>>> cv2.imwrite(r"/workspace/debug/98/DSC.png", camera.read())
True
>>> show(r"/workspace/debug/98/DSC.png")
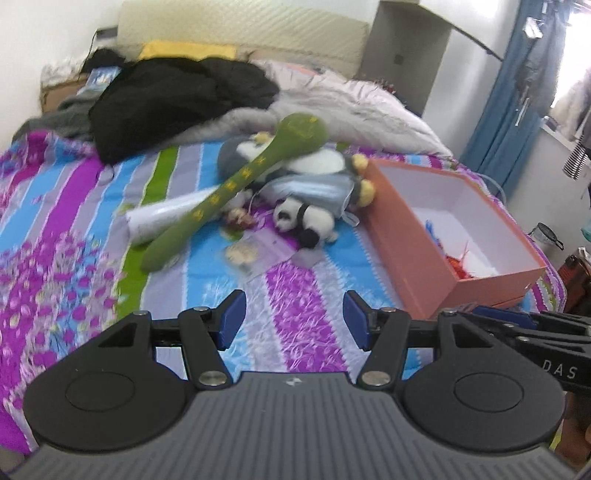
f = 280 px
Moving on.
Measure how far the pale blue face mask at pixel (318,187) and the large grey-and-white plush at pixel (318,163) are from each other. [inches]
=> Roughly 2.7 in.
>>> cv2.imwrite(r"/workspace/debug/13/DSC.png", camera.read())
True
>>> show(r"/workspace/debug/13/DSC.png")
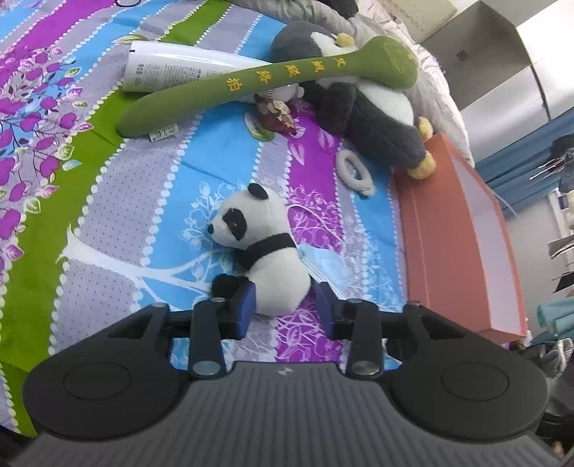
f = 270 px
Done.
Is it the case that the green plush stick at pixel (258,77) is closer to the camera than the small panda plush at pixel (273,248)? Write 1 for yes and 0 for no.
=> 0
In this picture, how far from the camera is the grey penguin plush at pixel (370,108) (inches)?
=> Roughly 13.6 in.
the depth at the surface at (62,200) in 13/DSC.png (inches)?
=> Roughly 6.0 in.
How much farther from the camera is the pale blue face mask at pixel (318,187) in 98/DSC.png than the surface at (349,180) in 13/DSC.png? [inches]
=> 4.4 in.
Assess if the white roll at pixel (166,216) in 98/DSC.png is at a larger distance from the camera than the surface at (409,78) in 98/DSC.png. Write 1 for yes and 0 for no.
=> 0
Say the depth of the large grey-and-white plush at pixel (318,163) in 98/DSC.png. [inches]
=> Roughly 20.6 in.
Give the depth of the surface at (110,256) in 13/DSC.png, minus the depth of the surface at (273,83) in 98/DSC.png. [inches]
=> -31.5 in.
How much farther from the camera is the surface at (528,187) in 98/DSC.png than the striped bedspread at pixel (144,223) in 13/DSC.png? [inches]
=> 62.0 in.
